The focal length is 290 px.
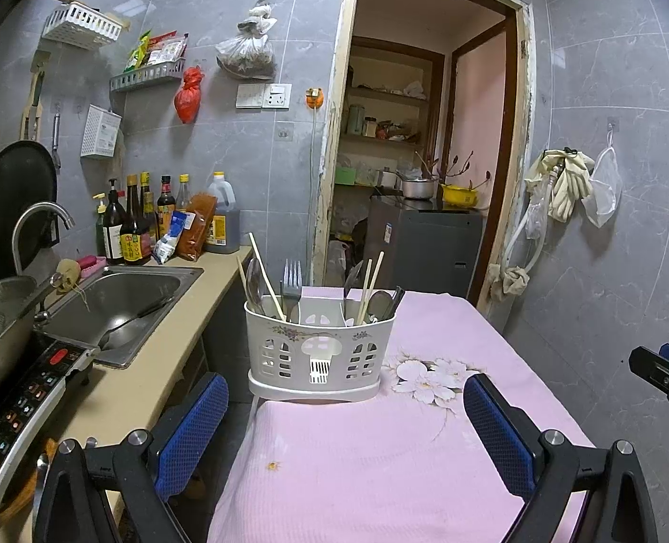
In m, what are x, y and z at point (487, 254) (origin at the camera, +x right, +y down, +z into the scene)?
(0.636, -0.079, 1.105)

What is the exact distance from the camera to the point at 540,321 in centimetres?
89.7

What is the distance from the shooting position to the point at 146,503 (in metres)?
0.04

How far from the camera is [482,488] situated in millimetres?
233

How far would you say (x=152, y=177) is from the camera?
2.765 feet

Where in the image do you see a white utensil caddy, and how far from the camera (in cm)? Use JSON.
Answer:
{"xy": [320, 350], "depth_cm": 33.5}

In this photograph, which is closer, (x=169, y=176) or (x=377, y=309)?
(x=377, y=309)

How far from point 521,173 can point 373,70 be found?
1603 millimetres

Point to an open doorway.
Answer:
[417, 176]

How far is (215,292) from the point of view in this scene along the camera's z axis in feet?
2.06

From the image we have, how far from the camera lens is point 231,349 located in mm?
1097

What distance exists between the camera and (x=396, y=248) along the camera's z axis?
1.38 m

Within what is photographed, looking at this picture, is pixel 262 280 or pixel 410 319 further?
pixel 410 319

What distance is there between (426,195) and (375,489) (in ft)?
5.25

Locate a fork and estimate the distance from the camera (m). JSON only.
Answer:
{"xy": [292, 283], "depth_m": 0.387}

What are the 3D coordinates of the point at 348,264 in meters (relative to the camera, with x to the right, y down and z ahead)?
(0.099, -0.052, 2.072)

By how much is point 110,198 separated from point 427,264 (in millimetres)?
1385

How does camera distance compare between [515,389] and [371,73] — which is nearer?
[515,389]

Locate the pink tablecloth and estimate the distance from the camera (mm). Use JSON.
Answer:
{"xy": [375, 475], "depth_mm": 261}

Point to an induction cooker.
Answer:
[23,399]

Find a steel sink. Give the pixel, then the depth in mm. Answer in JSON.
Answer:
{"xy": [113, 300], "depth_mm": 669}

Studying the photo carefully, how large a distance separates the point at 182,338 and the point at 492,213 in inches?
46.13

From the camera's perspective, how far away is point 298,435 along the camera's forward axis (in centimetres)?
31.2
